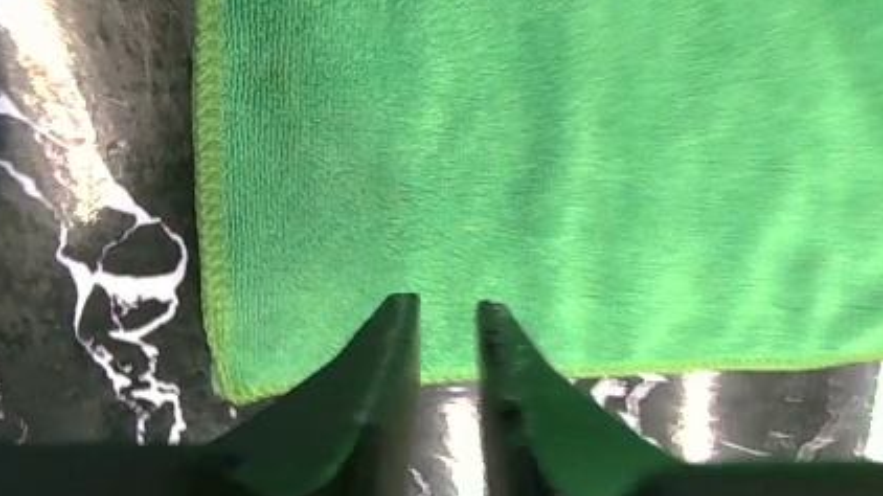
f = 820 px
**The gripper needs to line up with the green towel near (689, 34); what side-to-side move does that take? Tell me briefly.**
Looks like 54 mm right.

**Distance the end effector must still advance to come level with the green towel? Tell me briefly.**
Still 71 mm.

